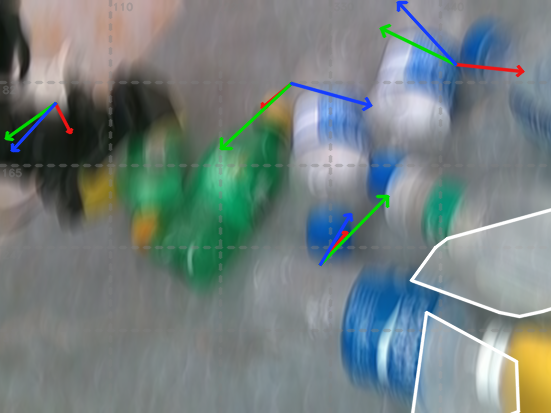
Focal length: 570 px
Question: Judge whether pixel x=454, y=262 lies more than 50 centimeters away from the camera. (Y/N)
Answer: N

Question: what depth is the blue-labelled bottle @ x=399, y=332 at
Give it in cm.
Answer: Around 30.2 centimeters.

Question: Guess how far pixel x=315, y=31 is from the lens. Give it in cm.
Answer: Close to 56.5 centimeters.

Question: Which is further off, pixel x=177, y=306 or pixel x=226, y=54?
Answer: Pixel x=226, y=54 is more distant.

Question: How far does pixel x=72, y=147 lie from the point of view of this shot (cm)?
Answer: 42.9 centimeters, roughly.

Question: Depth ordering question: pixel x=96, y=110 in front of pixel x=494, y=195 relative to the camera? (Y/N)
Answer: N

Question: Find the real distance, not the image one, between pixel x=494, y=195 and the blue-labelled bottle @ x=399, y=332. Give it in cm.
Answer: Roughly 9.3 centimeters.

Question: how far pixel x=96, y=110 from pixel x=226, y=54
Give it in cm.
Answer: Somewhere around 23.4 centimeters.

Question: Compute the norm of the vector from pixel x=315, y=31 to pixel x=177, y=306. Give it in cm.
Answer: Roughly 30.2 centimeters in a straight line.

